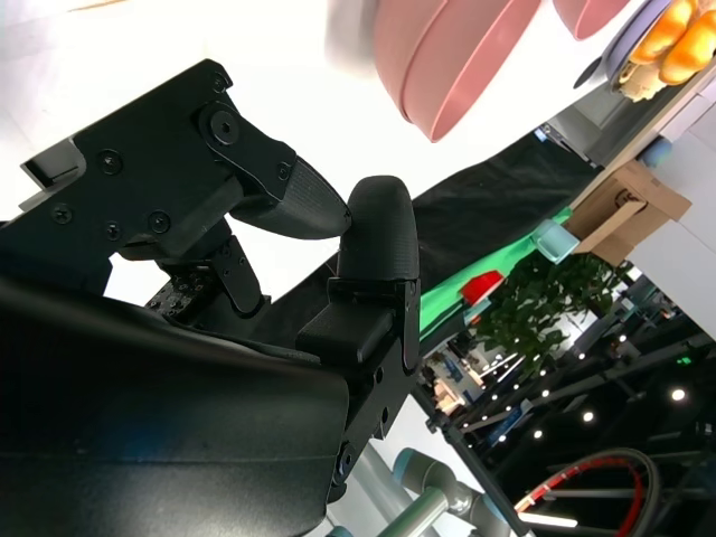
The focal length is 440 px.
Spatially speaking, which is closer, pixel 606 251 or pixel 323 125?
pixel 323 125

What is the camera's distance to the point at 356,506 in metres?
2.132

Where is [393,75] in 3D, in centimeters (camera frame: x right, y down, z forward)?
(2.1, -13.1, 29.3)

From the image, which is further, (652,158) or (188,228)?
(652,158)

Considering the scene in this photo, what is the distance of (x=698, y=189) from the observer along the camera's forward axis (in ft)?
5.977

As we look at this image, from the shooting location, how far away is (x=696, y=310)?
81.27 inches

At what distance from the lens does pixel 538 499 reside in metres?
4.112

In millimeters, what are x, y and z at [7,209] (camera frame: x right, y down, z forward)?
(-177, -31, 218)

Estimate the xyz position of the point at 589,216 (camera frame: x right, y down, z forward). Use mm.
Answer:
(973, -238, 1874)

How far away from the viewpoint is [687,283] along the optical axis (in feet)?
6.668

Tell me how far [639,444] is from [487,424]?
139.9 centimetres

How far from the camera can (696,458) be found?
321.0 cm

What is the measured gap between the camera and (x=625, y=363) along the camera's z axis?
468.2 cm

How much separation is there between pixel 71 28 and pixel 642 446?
189.10 inches

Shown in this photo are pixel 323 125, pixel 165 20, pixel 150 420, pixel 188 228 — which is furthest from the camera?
pixel 323 125

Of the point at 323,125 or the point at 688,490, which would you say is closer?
the point at 323,125

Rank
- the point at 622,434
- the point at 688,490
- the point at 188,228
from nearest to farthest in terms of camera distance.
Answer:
1. the point at 188,228
2. the point at 688,490
3. the point at 622,434

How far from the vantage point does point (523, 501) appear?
13.634 ft

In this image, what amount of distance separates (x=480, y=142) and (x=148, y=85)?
49.1cm

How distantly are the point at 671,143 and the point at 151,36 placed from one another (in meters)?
2.142

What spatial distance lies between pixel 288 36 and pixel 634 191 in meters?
1.869

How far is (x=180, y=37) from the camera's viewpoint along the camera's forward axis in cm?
21.2

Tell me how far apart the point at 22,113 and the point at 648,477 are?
4.185m
